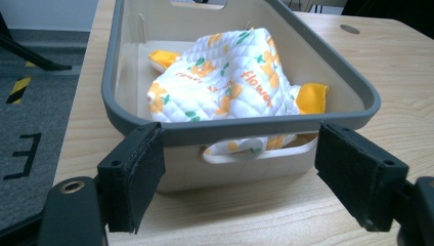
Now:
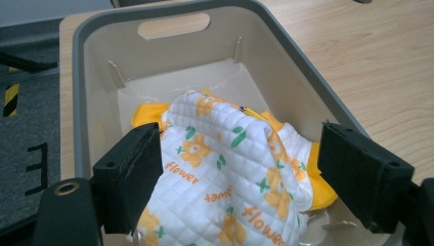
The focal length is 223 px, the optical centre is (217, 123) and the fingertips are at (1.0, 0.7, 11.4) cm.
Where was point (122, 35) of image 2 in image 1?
out of view
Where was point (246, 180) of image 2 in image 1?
[246, 57]
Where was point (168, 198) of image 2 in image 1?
[176, 84]
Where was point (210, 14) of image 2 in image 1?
out of view
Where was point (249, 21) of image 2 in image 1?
[257, 7]
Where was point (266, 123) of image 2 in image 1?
[266, 29]
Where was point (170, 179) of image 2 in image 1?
[179, 78]
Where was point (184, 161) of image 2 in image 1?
[192, 73]
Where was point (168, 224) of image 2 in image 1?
[173, 95]
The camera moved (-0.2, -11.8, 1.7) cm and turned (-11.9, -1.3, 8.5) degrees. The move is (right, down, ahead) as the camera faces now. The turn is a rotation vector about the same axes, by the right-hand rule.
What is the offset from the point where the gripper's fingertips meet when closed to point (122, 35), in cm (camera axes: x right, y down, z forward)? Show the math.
Same point in image 1: out of view, so can't triangulate
Depth by eye ≈ 23.7 cm
Right of the camera = (x − centre x) × depth ÷ focal length = (122 − 217) × 23.7 ÷ 223 = -10.1 cm
Down from the camera = (y − centre y) × depth ÷ focal length = (35 − 123) × 23.7 ÷ 223 = -9.4 cm
Offset = (right, down, depth) − fingertips = (-10.1, -9.4, 23.7) − (1.0, 0.7, 11.4) = (-11.1, -10.1, 12.3) cm
Between the fingers? no
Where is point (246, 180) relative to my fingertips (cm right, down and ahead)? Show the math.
Same point in image 1: (246, 57)
Lens distortion: small
Corrected for the turn = (246, 57) rotated by (11.9, 1.3, -8.5) degrees = (239, -2)
Shift in y = -2 − 180 = -182 px
Pixels from centre = -2 − 123 = -125 px
Depth = (focal length × move down − pixels from centre × move ahead) ÷ shift = (223 × (-11.8) − (-125) × 1.7) ÷ (-182) = (-2631.4 − (-212.5)) ÷ (-182) = -2418.9 ÷ (-182) = 13.3 cm
Right of the camera = (x − centre x) × depth ÷ focal length = (246 − 217) × 13.3 ÷ 223 = 1.7 cm
Down from the camera = (y − centre y) × depth ÷ focal length = (180 − 123) × 13.3 ÷ 223 = 3.4 cm
Offset = (right, down, depth) − fingertips = (1.7, 3.4, 13.3) − (1.0, 0.7, 11.4) = (0.7, 2.7, 1.9) cm
Between the fingers? no
